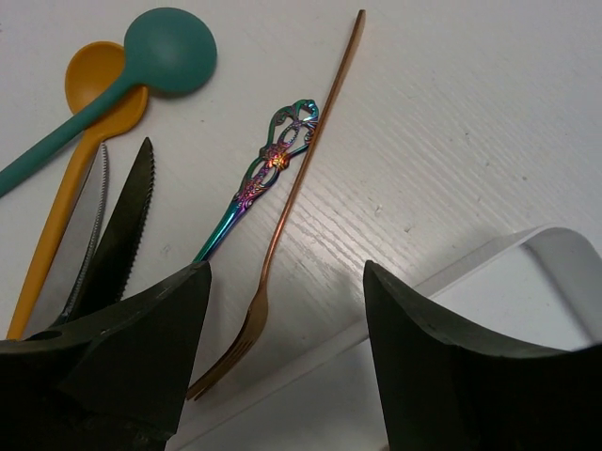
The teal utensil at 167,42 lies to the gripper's left.
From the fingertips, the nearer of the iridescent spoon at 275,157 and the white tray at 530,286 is the iridescent spoon.
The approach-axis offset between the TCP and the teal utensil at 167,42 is 0.102 m.
